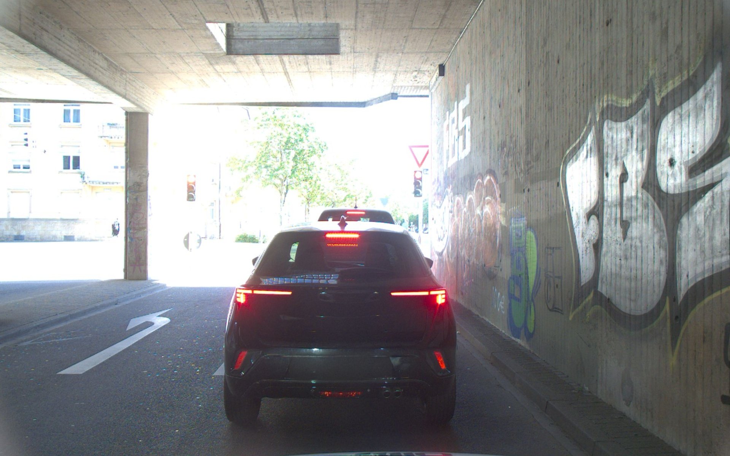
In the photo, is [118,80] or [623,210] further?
[118,80]

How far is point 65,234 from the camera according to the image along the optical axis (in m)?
46.8

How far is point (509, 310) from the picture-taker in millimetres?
8319

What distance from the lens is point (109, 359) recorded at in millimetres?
6999

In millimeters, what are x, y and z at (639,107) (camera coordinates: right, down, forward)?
(2051, -851, 4692)

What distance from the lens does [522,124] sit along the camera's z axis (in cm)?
767

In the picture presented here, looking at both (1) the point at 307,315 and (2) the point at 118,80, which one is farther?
(2) the point at 118,80

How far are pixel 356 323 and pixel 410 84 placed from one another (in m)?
12.0

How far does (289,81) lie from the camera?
14915mm

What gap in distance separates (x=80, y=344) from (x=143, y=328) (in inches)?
46.8

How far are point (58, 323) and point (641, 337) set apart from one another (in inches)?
319

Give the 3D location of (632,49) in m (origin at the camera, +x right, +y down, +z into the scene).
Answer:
(2.04, -1.30, 4.78)

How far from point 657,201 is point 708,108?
0.80 m

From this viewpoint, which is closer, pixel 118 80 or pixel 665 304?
pixel 665 304

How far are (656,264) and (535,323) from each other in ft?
9.55

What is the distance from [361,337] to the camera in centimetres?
426

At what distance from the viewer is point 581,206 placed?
5.74 metres

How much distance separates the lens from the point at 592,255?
18.4 ft

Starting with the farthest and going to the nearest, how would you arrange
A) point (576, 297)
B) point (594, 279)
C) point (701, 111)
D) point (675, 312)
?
point (576, 297) → point (594, 279) → point (675, 312) → point (701, 111)

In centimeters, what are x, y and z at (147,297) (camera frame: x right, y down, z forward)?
(-460, 143, 1265)

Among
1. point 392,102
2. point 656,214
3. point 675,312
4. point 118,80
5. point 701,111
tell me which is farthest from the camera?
point 392,102

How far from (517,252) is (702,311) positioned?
4.22 meters

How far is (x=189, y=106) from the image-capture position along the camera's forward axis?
57.2 feet
